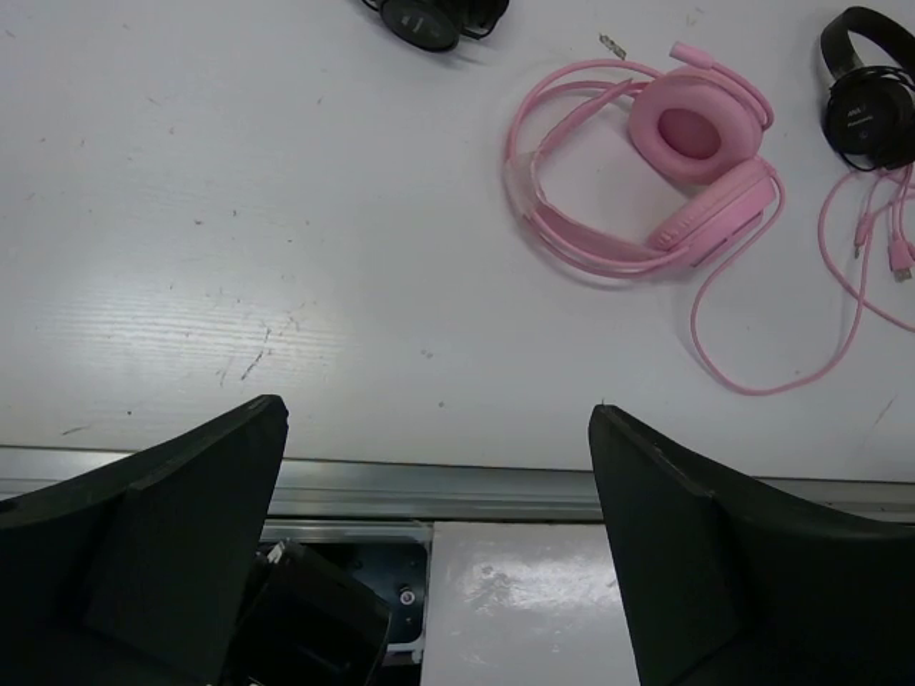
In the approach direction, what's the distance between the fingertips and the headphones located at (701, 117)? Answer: To be level with the headphones located at (701, 117), the gripper must still advance 34.2 cm.
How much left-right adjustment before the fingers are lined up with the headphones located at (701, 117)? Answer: Seen from the wrist camera, the headphones located at (701, 117) is offset from the fingertips by 19.7 cm right.
